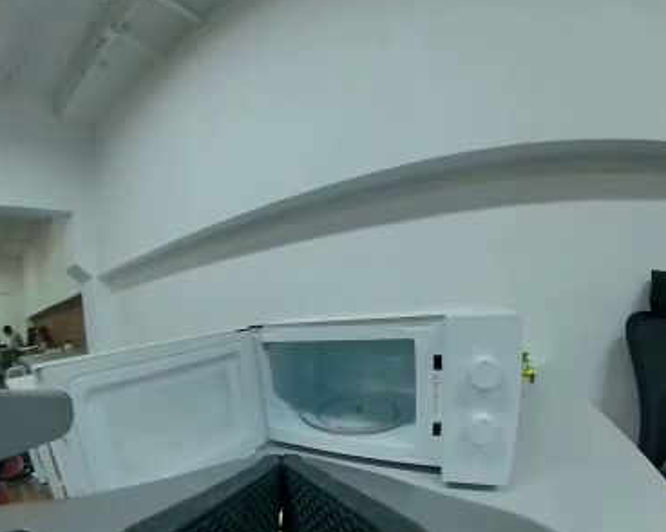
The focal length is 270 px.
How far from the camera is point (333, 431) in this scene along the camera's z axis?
17.30 inches

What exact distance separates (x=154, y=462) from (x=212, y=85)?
1.829 m

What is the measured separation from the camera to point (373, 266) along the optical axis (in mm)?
1159

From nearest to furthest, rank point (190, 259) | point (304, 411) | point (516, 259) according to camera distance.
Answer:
point (304, 411), point (516, 259), point (190, 259)

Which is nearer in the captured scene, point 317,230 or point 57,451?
point 57,451

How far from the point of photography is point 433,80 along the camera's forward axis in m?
0.956

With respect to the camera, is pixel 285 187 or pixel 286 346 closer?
pixel 286 346

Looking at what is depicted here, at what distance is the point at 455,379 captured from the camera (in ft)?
1.091

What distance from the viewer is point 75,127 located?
1957 millimetres

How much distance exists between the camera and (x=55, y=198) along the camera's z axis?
1.717 metres

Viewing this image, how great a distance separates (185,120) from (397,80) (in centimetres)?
124.8

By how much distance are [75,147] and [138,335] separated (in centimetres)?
202.4

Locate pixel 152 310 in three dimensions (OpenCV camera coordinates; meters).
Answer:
(-1.339, 0.296, 1.751)

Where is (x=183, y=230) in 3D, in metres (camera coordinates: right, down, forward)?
(-0.839, -0.227, 1.429)

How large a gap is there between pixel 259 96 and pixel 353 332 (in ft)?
4.337

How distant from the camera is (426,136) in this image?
0.957 meters

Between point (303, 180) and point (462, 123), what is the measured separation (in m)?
0.629

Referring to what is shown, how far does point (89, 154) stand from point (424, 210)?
120.78 inches

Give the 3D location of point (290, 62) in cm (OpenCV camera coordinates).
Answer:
(-16.9, -99.3, 120.7)

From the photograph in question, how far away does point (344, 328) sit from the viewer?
1.409ft

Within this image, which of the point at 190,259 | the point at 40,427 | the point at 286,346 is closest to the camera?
the point at 40,427

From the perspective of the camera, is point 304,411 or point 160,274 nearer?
point 304,411

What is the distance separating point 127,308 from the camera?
1.907 meters
